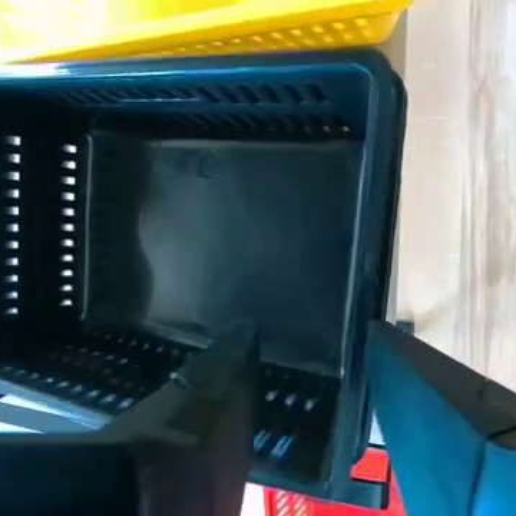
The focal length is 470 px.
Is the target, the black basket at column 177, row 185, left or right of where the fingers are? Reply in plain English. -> To reach the black basket at column 177, row 185, the hand has to go left.
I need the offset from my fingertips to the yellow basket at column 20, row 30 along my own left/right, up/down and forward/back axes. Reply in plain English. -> In the end effector's own frame, reaching the yellow basket at column 20, row 30 takes a move of 106 millimeters to the left, 78 millimeters up and 92 millimeters forward.
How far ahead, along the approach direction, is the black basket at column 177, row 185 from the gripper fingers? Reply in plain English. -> Measured along the approach axis, the fingertips are short of the black basket at column 177, row 185 by 99 millimeters.
